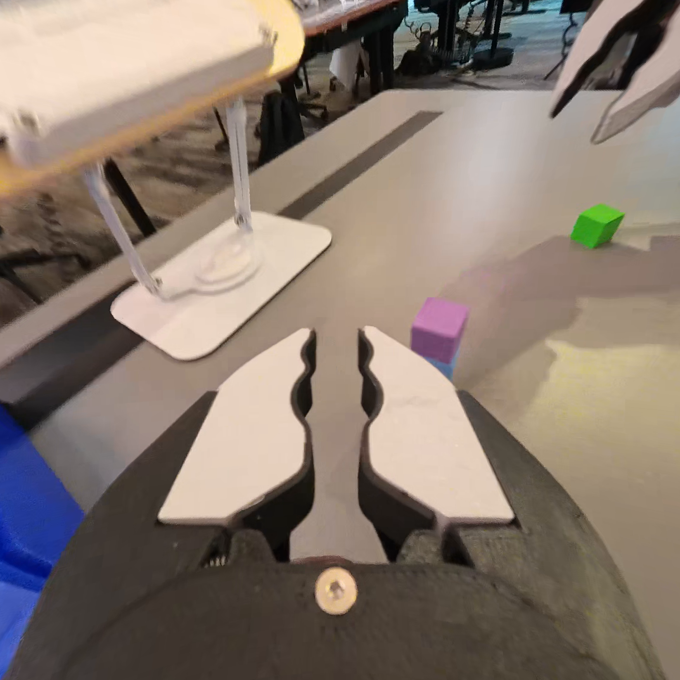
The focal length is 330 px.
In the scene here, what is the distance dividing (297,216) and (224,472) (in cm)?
42.8

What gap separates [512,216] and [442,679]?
1.376 ft

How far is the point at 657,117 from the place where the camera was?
475 mm

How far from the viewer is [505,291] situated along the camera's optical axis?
0.30m

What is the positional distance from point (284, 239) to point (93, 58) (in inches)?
8.46

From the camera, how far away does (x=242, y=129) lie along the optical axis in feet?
1.07

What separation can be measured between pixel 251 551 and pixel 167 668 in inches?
0.69

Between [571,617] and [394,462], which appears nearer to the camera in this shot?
[571,617]

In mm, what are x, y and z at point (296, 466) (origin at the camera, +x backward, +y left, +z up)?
(-70, 9, -28)

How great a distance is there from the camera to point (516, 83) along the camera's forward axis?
299.1 cm

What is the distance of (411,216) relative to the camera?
40.8cm

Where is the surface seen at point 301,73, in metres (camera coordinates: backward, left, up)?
(-4.279, 0.476, 3.249)

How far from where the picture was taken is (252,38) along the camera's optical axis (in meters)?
0.28

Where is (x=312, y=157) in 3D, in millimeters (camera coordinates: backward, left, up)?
(-575, 47, 303)

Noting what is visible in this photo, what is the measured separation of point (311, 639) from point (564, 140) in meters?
0.62

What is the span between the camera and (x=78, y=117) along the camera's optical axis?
0.20m

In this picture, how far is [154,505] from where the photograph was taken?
0.06 meters

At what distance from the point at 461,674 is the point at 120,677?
0.04 m

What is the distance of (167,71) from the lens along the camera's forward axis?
231 millimetres
